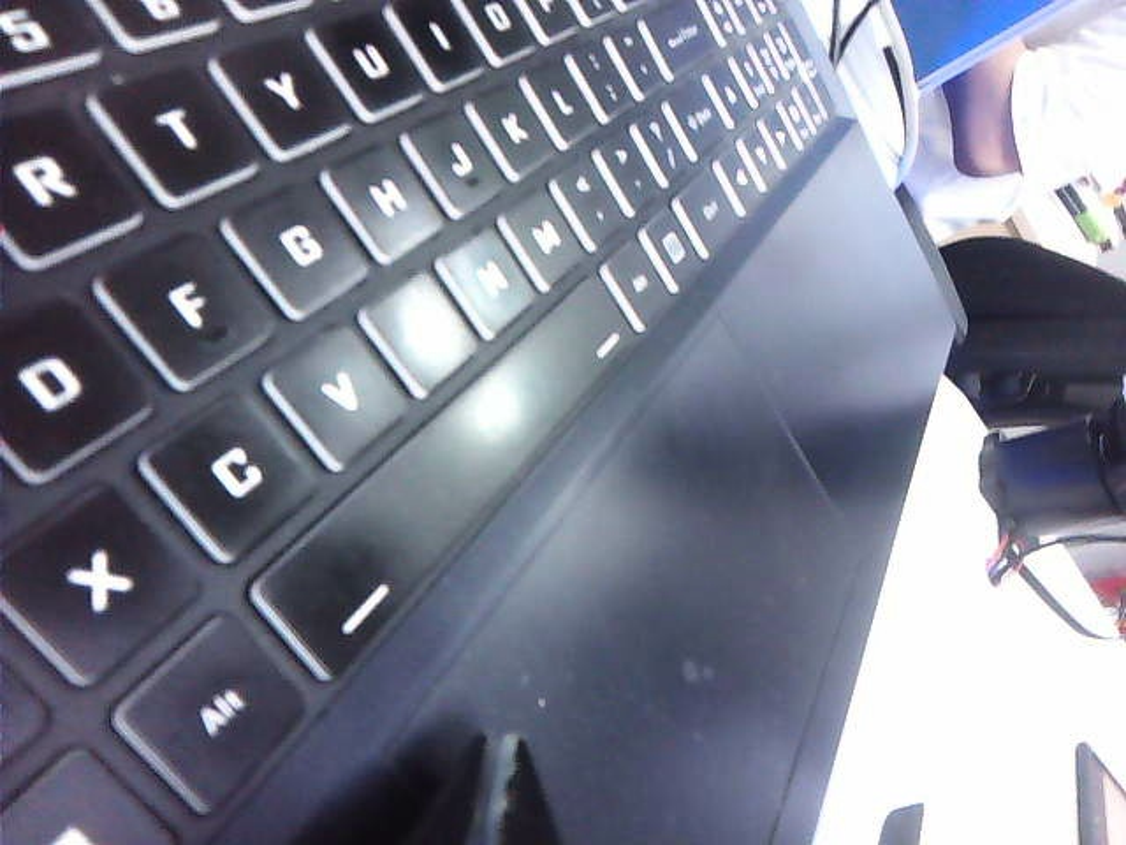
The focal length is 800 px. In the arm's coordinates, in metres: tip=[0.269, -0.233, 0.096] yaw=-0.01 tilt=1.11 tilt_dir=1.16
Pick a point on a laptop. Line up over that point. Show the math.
Laptop: pixel (475, 352)
Where the gripper would land: (452, 749)
Gap right in the image ≈ -0.003 m
Gap up in the image ≈ 0.057 m
Image right, in the arm's axes = (cos(yaw), sin(yaw)) = (cos(-0.01), sin(-0.01)) = (1.000, -0.010)
Image up, in the arm's axes = (-sin(yaw), cos(yaw)) = (0.010, 1.000)
Move = gap right × image right + gap up × image up = -0.003 × (1.000, -0.010) + 0.057 × (0.010, 1.000) = (-0.002, 0.057) m
New position = tip + move = (0.269, -0.233) + (-0.002, 0.057) = (0.267, -0.176) m
Length of the move = √((-0.002)² + 0.057²) = 0.057 m
Lined up before the move (within 0.02 m)? 0.057 ≥ 0.02, so no
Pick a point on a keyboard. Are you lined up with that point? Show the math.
Keyboard: pixel (335, 250)
Where the gripper would land: (452, 749)
Gap right in the image ≈ -0.028 m
Gap up in the image ≈ 0.062 m
Image right, in the arm's axes = (cos(yaw), sin(yaw)) = (cos(-0.01), sin(-0.01)) = (1.000, -0.010)
Image up, in the arm's axes = (-sin(yaw), cos(yaw)) = (0.010, 1.000)
Move = gap right × image right + gap up × image up = -0.028 × (1.000, -0.010) + 0.062 × (0.010, 1.000) = (-0.027, 0.062) m
New position = tip + move = (0.269, -0.233) + (-0.027, 0.062) = (0.242, -0.171) m
Length of the move = √((-0.027)² + 0.062²) = 0.068 m
Lined up (within 0.02 m)? 0.068 ≥ 0.02, so no
